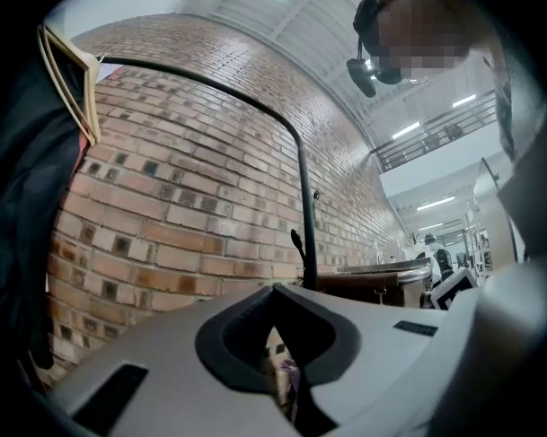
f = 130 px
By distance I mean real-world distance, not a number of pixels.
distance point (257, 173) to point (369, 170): 257 cm
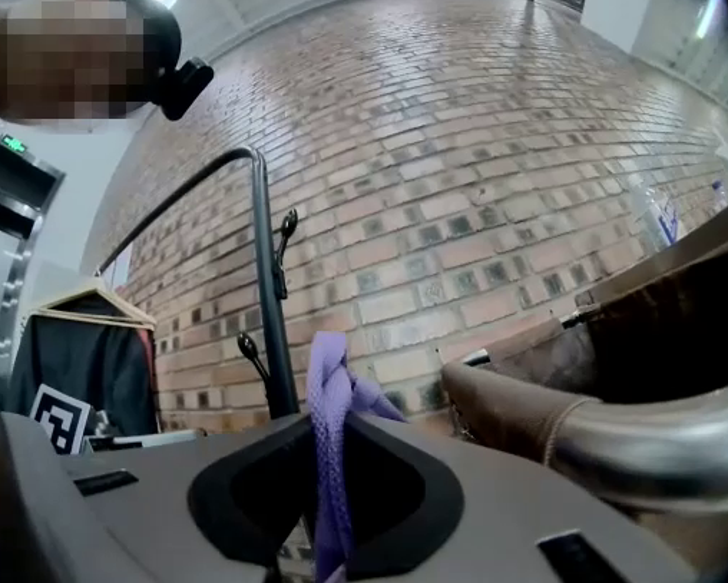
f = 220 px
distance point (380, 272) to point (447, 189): 26 cm
